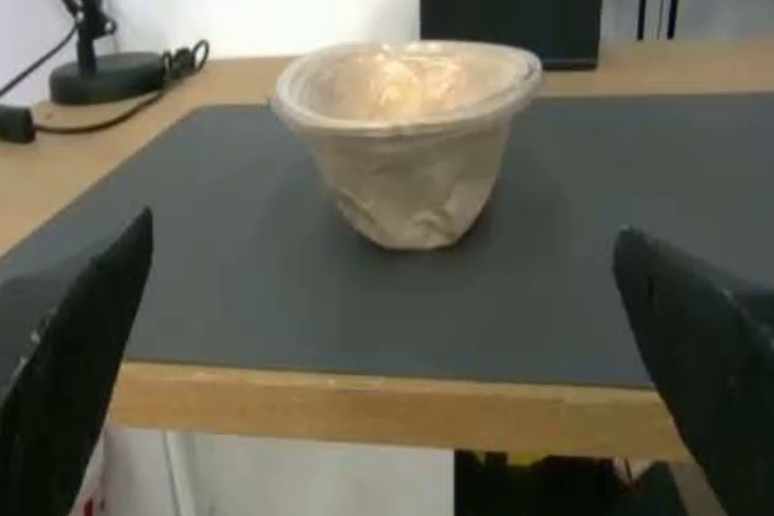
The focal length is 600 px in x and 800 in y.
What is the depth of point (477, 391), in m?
0.248
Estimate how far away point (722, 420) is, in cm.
9.5
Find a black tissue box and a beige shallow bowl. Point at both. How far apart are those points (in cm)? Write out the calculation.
Black tissue box: at (540, 4), depth: about 65.7 cm
Beige shallow bowl: at (404, 125), depth: about 26.2 cm
Gap in the image plane: about 25.3 cm
Depth gap = 65.7 - 26.2 = 39.5 cm
Total distance = sqrt(gap in the image plane^2 + depth gap^2) = sqrt(25.3^2 + 39.5^2) = 46.9 cm
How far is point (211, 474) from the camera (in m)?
1.195
